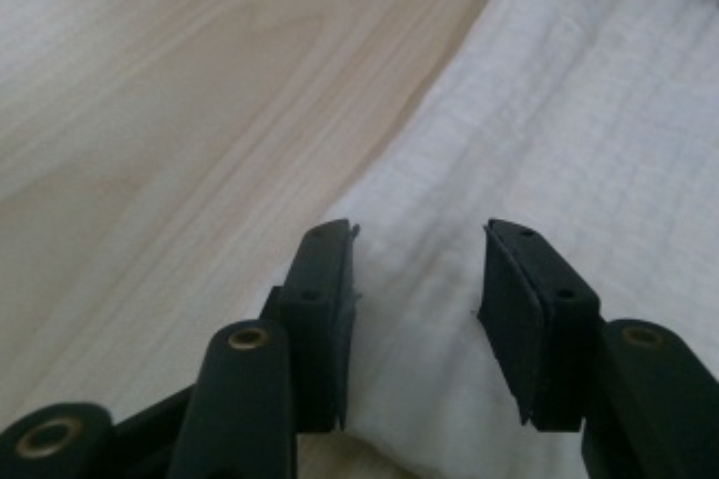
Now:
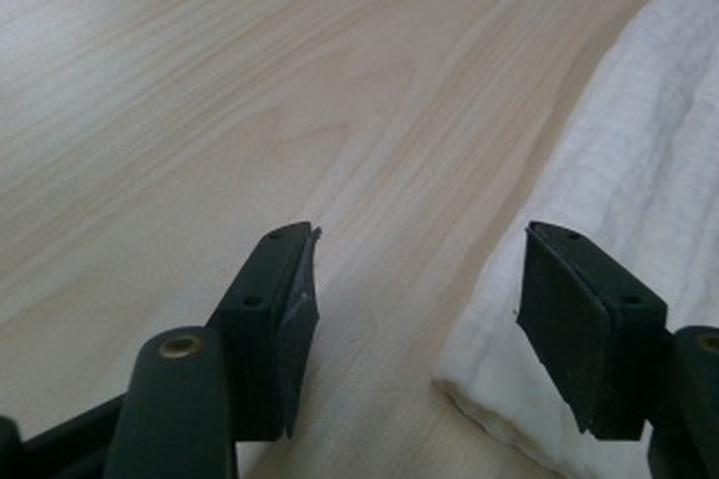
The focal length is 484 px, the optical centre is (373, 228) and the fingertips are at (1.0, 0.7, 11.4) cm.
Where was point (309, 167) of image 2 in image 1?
[287, 54]
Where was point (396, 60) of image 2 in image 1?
out of view
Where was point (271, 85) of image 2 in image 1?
out of view
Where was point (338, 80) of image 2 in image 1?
out of view
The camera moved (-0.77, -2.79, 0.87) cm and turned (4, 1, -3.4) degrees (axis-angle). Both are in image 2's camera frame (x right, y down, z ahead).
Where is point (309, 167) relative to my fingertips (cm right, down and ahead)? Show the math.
Same point in image 1: (287, 54)
Lens distortion: small
Without the rotation = (287, 54) rotated by (-4, -1, 3.4) degrees = (290, 86)
Shift in y = 86 - 167 = -81 px
Pixels from centre = 86 - 228 = -142 px
Depth = (focal length * move down - pixels from centre * move ahead) / shift = (484 * (-2.79) - (-142) * 0.87) / (-81) = (-1350.36 - (-123.54)) / (-81) = -1226.82 / (-81) = 15.1 cm
Right of the camera = (x - centre x) * depth / focal length = (309 - 373) * 15.1 / 484 = -2.0 cm
Down from the camera = (y - centre y) * depth / focal length = (167 - 228) * 15.1 / 484 = -1.9 cm
From the fingertips = (right, down, depth) - fingertips = (-2.0, -1.9, 15.1) - (1.0, 0.7, 11.4) = (-3.0, -2.6, 3.7) cm
Between the fingers? no
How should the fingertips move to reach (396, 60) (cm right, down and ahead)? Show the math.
Same point in image 1: out of view, so can't triangulate
Depth by eye: about 17.8 cm
Right of the camera = (x - centre x) * depth / focal length = (396 - 373) * 17.8 / 484 = 0.8 cm
Down from the camera = (y - centre y) * depth / focal length = (60 - 228) * 17.8 / 484 = -6.2 cm
From the fingertips = (right, down, depth) - fingertips = (0.8, -6.2, 17.8) - (1.0, 0.7, 11.4) = (-0.2, -6.9, 6.4) cm
Between the fingers? no
